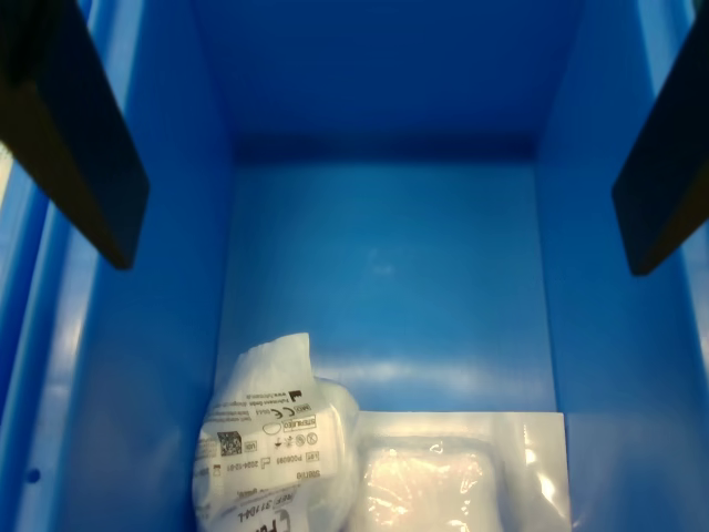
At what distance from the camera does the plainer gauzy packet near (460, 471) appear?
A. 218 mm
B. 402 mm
A
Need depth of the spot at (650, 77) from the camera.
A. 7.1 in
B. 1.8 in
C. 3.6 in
A
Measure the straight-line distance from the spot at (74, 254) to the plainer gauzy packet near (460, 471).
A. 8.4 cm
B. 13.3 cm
B
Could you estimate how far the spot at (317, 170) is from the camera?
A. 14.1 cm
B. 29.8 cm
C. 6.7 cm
B
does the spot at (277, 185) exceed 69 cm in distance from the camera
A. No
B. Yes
A
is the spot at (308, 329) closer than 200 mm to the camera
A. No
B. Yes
A
